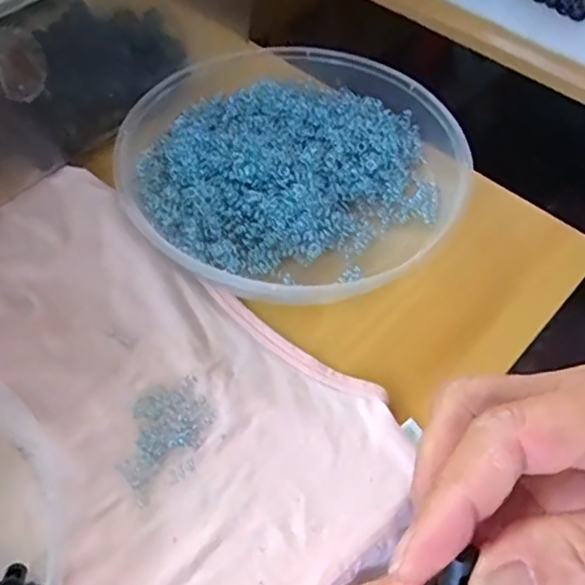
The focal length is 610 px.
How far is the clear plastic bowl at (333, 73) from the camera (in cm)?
42.6
